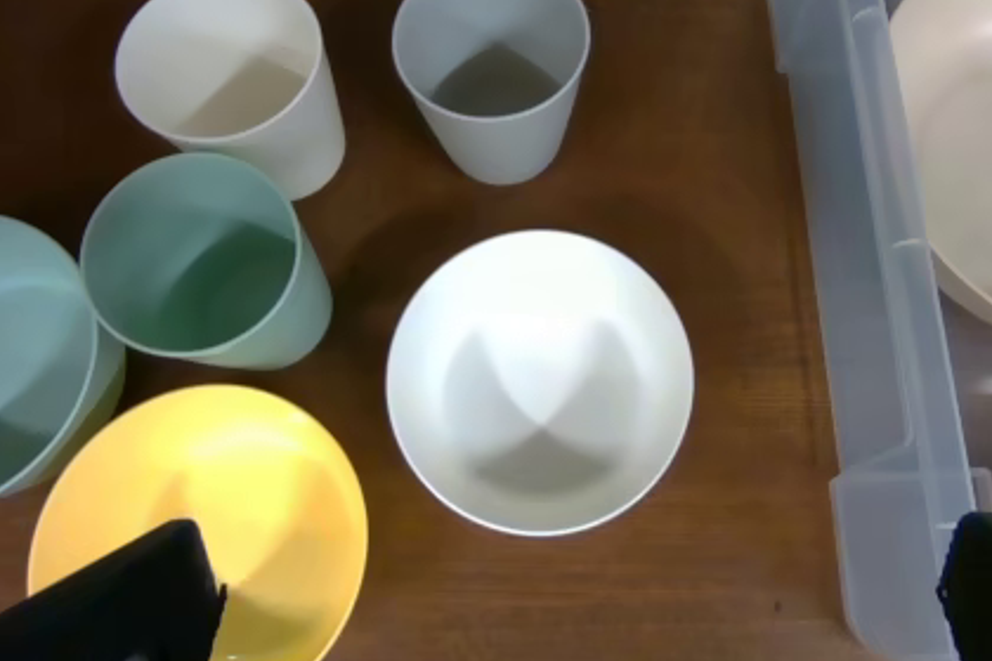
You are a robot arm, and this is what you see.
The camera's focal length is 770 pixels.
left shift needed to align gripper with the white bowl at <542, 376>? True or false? true
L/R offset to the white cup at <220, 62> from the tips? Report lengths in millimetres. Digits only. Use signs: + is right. -163
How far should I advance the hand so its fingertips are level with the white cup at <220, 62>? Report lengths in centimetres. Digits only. 27.6
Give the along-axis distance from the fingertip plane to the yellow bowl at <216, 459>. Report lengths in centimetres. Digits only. 18.8
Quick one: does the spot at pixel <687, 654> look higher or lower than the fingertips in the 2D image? lower
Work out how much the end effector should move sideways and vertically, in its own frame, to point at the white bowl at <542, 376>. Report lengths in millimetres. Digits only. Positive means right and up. -20, -115
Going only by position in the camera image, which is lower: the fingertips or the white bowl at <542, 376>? the fingertips
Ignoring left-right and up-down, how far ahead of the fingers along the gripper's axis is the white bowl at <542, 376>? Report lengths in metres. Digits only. 0.221
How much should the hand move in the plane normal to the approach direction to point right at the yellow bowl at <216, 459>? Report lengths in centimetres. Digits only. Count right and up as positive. -15.8, -13.6
